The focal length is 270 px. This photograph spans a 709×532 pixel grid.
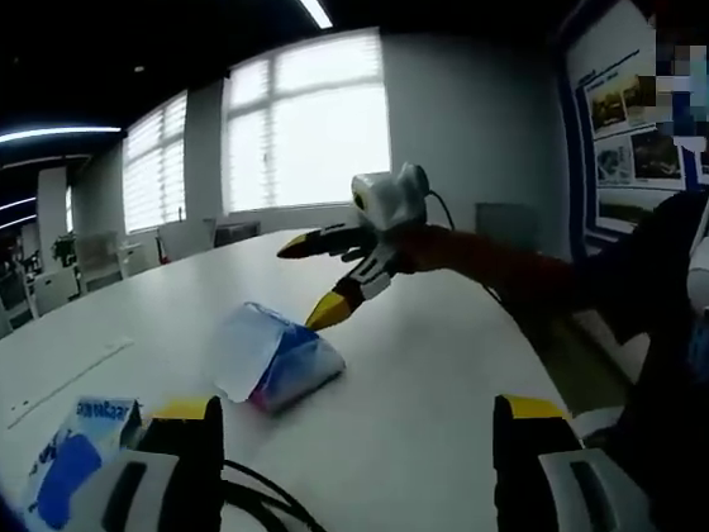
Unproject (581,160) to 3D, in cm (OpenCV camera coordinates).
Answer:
(173.6, -84.6, 138.8)

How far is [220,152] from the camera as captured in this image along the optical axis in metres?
2.47

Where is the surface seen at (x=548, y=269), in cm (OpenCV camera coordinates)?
(27.3, 0.2, 30.6)

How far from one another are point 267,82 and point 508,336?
3035mm

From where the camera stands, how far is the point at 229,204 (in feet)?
8.70

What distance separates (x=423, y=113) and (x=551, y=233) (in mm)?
1475

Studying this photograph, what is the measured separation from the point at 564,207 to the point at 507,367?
2.25 m

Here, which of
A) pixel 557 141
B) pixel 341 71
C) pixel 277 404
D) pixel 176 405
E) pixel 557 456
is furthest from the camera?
pixel 341 71

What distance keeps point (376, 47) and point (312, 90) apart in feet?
2.49

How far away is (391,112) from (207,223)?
5.736 feet

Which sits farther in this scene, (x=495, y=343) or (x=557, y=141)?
(x=557, y=141)

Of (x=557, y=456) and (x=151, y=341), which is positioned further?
(x=151, y=341)

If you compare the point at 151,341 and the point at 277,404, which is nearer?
the point at 277,404

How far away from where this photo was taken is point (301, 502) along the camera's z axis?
0.383 feet

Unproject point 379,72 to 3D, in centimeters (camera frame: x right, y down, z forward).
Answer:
(20.2, -176.3, 197.5)

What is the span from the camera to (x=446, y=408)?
0.20 meters

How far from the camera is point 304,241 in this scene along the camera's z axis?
35.1 centimetres

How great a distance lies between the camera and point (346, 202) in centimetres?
232.7

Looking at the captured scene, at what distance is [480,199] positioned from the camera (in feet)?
6.39

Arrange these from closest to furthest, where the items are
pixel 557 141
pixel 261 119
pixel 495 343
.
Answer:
pixel 495 343 < pixel 557 141 < pixel 261 119

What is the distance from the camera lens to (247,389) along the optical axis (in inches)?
7.53

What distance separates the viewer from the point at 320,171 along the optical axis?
2330 millimetres

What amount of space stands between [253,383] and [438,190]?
2115mm
